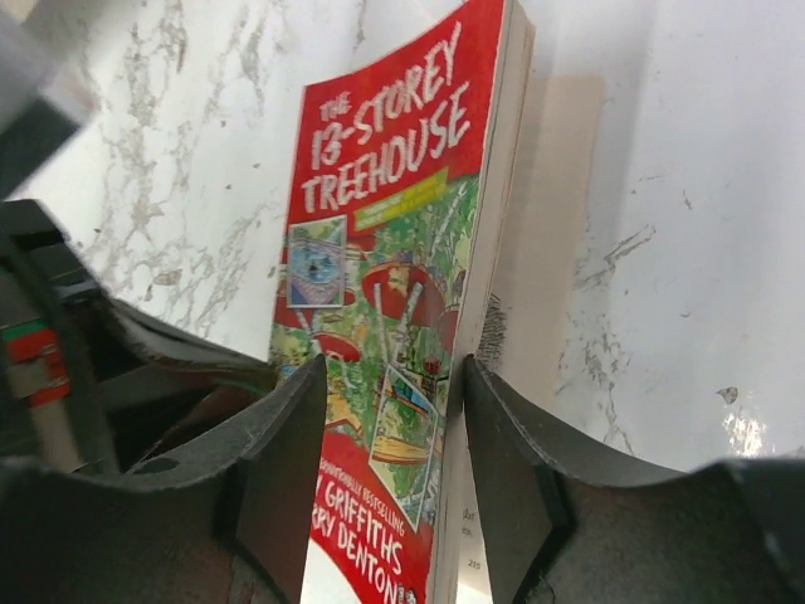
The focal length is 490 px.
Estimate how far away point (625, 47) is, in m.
0.17
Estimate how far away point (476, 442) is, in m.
0.12
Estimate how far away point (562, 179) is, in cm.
18.2
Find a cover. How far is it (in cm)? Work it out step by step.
Location: (393, 132)
Edges: (336, 564), (404, 47)
Apparent span = √((404 − 336)² + (564 − 47)²) = 521 px
Real span ≈ 18.7 cm
Distance from the camera = focal length × real span ÷ apparent span = 490 × 18.7 ÷ 521 = 17.6 cm
